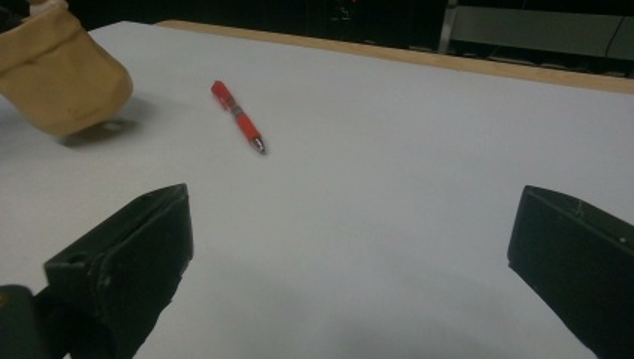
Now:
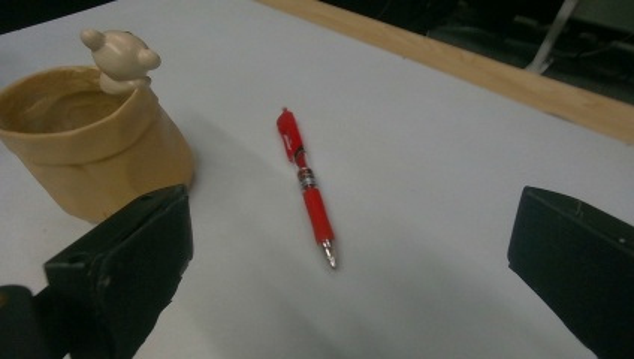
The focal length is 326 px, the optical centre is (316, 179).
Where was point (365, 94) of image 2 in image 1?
[277, 68]
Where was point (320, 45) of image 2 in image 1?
[240, 46]
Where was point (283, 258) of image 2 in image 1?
[225, 155]
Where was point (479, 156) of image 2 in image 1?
[362, 88]
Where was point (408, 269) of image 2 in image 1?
[316, 146]
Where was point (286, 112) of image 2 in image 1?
[217, 81]
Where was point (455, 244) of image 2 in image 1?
[347, 130]
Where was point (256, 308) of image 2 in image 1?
[209, 181]
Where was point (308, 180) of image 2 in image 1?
[238, 111]
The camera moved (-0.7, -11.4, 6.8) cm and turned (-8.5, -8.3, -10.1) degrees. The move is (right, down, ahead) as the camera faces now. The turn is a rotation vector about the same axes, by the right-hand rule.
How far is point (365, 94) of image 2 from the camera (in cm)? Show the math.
In image 1: (277, 68)
Lens distortion: small
Corrected for the turn = (277, 68) rotated by (8.5, 8.3, 10.1) degrees = (349, 10)
Disparity in y = 10 − 94 = -84 px
Pixels from centre = 10 − 179 = -169 px
Depth = (focal length × move down − pixels from centre × move ahead) ÷ disparity = (326 × (-11.4) − (-169) × 6.8) ÷ (-84) = (-3716.4 − (-1149.2)) ÷ (-84) = -2567.2 ÷ (-84) = 30.6 cm
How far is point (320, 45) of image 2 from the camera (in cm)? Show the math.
In image 1: (240, 46)
Lens distortion: small
Corrected for the turn = (240, 46) rotated by (8.5, 8.3, 10.1) degrees = (314, -19)
Disparity in y = -19 − 45 = -64 px
Pixels from centre = -19 − 179 = -198 px
Depth = (focal length × move down − pixels from centre × move ahead) ÷ disparity = (326 × (-11.4) − (-198) × 6.8) ÷ (-64) = (-3716.4 − (-1346.4)) ÷ (-64) = -2370 ÷ (-64) = 37.0 cm
